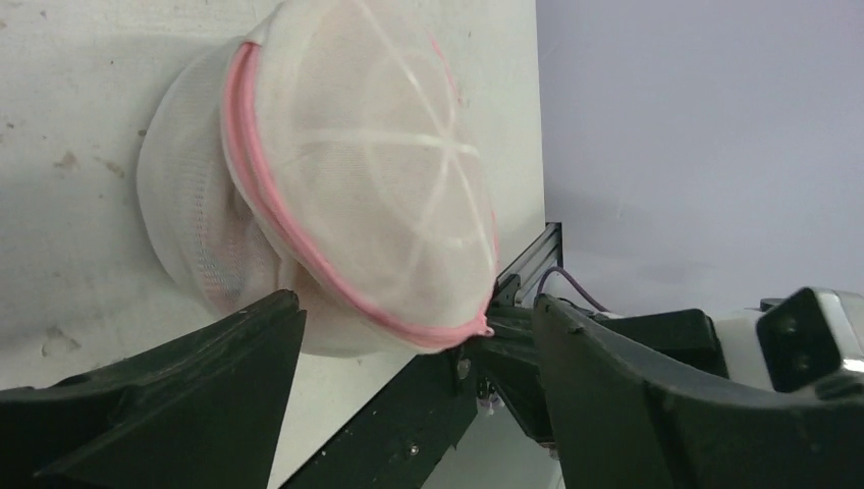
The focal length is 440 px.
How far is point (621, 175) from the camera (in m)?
0.68
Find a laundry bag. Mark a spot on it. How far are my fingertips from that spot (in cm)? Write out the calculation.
Where the fingertips would meet: pixel (414, 300), depth ≈ 14.9 cm
Laundry bag: pixel (313, 196), depth ≈ 14.8 cm
Forward = object depth - fingertip depth = 14.8 - 14.9 = -0.1 cm
Right of the fingertips ≈ -3.4 cm
Down from the fingertips ≈ -3.5 cm
Distance = sqrt(forward^2 + right^2 + down^2) = sqrt((-0.1)^2 + (-3.4)^2 + (-3.5)^2) = 4.9 cm
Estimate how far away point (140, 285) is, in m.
0.20
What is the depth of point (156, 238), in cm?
19.5
